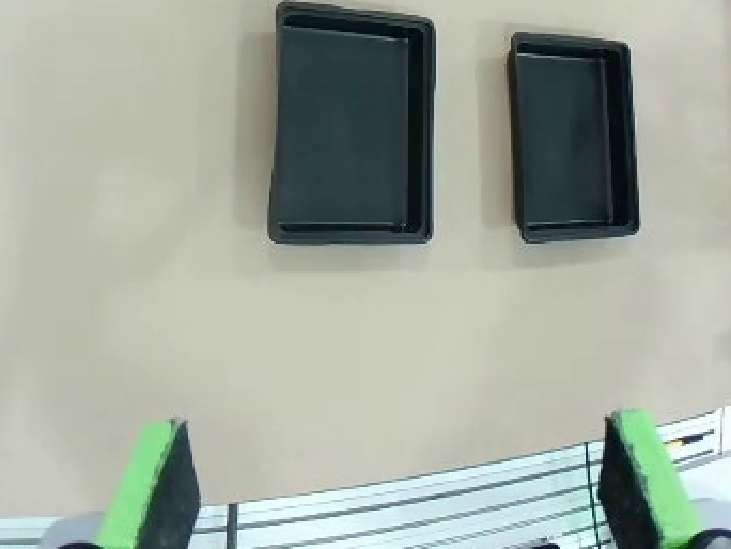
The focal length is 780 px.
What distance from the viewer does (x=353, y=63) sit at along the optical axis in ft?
2.061

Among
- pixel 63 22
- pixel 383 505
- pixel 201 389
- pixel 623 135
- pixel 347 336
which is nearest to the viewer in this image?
pixel 63 22

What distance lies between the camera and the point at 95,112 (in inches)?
21.97

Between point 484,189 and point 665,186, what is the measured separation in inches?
8.71

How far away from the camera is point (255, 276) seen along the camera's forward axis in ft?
2.021

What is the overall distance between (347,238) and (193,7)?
22.3cm

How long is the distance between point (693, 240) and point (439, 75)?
0.345m

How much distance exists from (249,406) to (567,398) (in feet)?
1.031

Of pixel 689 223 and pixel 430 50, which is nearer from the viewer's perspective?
pixel 430 50

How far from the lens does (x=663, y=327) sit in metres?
0.774

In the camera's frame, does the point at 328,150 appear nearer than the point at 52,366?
No

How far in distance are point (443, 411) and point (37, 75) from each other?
446 millimetres

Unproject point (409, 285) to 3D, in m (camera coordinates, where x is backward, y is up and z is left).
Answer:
(-0.665, -0.010, -0.038)

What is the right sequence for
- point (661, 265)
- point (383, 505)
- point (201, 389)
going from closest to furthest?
point (201, 389), point (661, 265), point (383, 505)

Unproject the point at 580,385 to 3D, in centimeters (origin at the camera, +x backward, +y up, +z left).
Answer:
(-74.0, -11.3, -21.2)

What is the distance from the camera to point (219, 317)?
1.996ft

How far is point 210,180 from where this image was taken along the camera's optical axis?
59.6 cm

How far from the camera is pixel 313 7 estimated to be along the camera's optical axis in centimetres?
58.4

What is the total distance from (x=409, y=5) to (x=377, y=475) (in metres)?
0.415

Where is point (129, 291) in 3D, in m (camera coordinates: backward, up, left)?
(-0.581, -0.015, 0.183)

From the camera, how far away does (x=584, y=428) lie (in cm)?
74.8

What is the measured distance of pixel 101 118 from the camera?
0.561 m

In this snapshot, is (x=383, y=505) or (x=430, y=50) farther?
(x=383, y=505)
